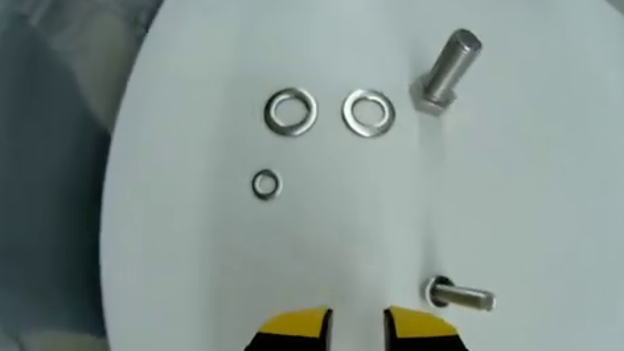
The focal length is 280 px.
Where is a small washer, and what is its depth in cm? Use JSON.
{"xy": [366, 131], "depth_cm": 17.9}
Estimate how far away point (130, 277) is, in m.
0.139
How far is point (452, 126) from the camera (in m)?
0.189
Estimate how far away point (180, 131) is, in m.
0.167
